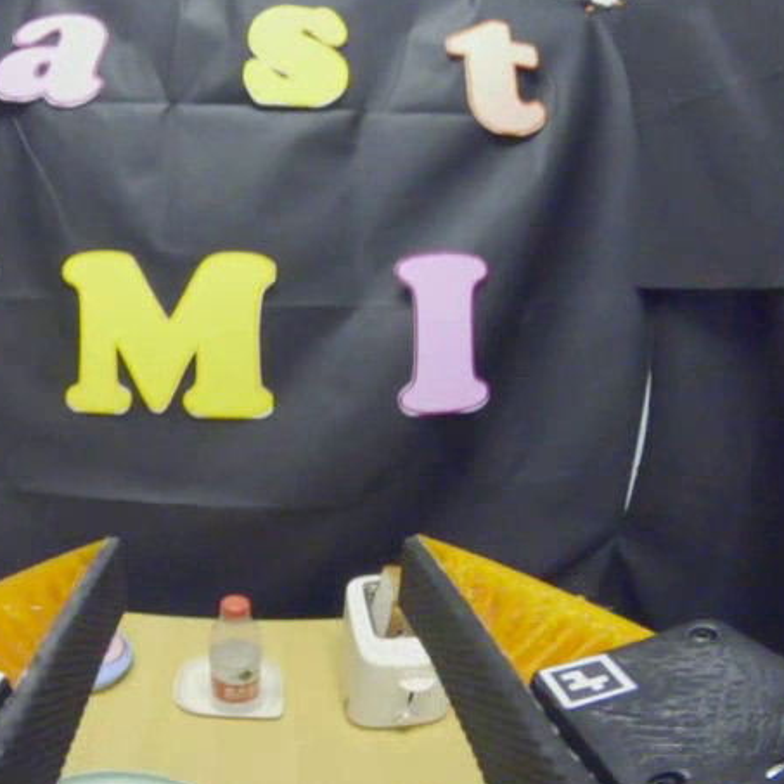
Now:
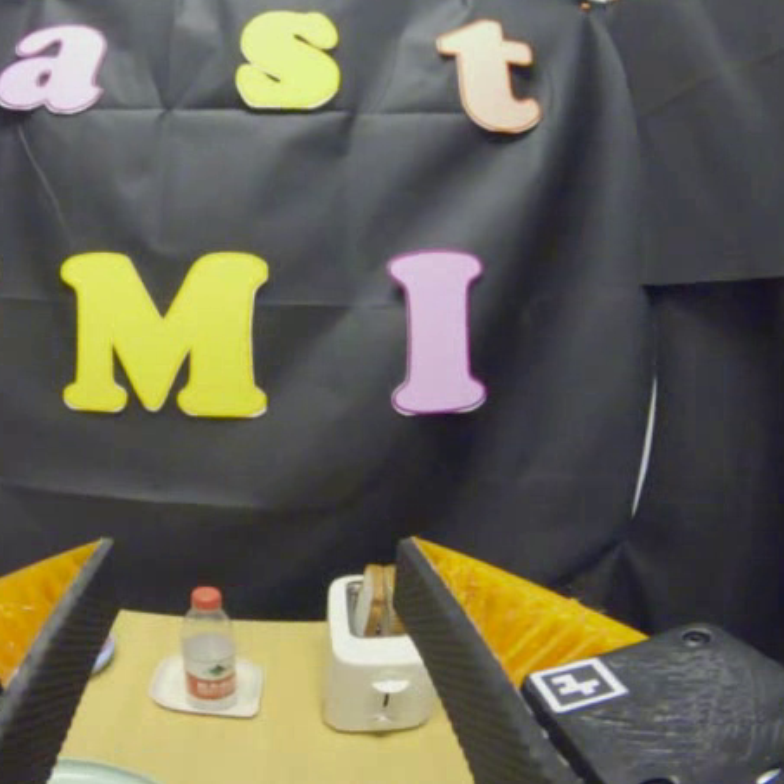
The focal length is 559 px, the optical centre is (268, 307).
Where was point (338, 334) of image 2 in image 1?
[344, 335]
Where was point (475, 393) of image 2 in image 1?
[479, 394]
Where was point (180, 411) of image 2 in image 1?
[186, 412]
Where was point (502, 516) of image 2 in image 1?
[499, 515]
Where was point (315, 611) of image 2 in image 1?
[328, 610]
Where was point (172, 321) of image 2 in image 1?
[177, 321]
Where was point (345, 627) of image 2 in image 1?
[367, 628]
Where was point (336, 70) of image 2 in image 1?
[345, 67]
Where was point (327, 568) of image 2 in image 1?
[335, 567]
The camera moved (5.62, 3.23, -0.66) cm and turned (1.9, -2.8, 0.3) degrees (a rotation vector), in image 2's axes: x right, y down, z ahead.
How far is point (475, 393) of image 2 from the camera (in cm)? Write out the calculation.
Same point in image 1: (479, 394)
Lens distortion: too large to triangulate
Estimated depth ≈ 87.7 cm
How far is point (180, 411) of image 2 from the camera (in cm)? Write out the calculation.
Same point in image 1: (186, 412)
Lens distortion: too large to triangulate
Estimated depth ≈ 89.6 cm
